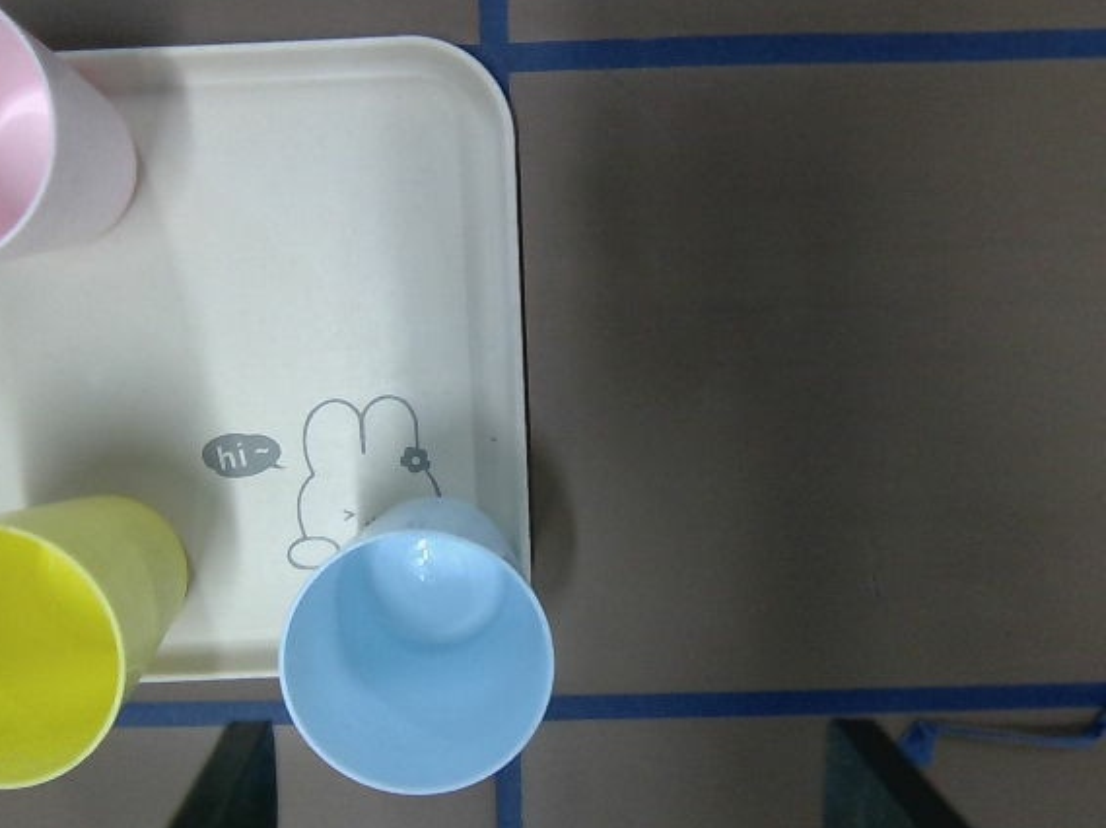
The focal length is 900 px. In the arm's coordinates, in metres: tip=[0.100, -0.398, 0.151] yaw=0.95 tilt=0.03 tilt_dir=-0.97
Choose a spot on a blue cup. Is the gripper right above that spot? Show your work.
Blue cup: pixel (416, 644)
Where the gripper would land: (529, 513)
Gap right in the picture ~ -0.041 m
Gap up in the picture ~ -0.046 m
Picture right, in the arm's axes = (cos(yaw), sin(yaw)) = (cos(0.95), sin(0.95)) = (0.582, 0.813)
Picture up, in the arm's axes = (-sin(yaw), cos(yaw)) = (-0.813, 0.582)
Move = gap right * picture right + gap up * picture up = -0.041 * (0.582, 0.813) + (-0.046) * (-0.813, 0.582) = (0.014, -0.060) m
New position = tip + move = (0.100, -0.398) + (0.014, -0.060) = (0.114, -0.458) m
Length of the move = sqrt(0.014**2 + (-0.060)**2) = 0.062 m
Lined up (within 0.02 m)? 0.062 >= 0.02, so no
